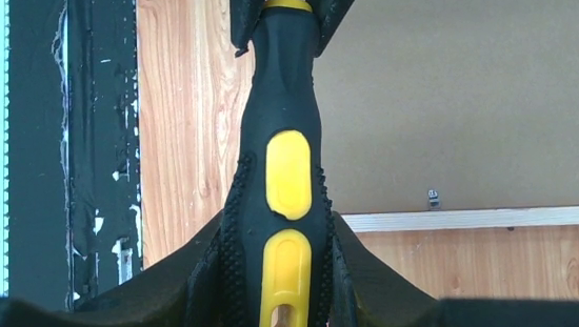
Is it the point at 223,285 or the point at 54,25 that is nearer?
the point at 223,285

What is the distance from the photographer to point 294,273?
0.106 meters

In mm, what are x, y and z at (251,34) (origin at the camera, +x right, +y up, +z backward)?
(-11, 37, -130)

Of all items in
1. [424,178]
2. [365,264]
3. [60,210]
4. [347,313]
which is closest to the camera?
[347,313]

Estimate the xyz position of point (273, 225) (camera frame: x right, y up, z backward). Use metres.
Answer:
(-0.004, -0.015, -0.107)

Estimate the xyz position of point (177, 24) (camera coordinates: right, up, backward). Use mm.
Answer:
(-101, 125, -408)

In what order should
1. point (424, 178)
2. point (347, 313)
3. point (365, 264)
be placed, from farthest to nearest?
point (424, 178)
point (365, 264)
point (347, 313)

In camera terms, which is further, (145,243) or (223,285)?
(145,243)

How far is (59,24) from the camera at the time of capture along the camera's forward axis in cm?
41.3

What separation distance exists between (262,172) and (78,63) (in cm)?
36.0

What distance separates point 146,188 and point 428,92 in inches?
10.01

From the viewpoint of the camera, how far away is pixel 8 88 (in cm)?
40.9

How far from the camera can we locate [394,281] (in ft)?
0.293

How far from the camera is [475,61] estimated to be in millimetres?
377

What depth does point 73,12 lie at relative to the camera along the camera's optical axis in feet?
1.358

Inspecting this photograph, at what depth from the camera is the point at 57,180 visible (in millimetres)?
398

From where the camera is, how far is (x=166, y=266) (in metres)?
0.098

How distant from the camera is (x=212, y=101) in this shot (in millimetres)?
399

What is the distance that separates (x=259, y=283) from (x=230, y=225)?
1.6 centimetres

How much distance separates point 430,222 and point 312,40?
0.269 metres

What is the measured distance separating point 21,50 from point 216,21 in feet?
0.588

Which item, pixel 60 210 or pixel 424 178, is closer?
pixel 424 178

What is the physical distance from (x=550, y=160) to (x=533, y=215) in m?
0.049
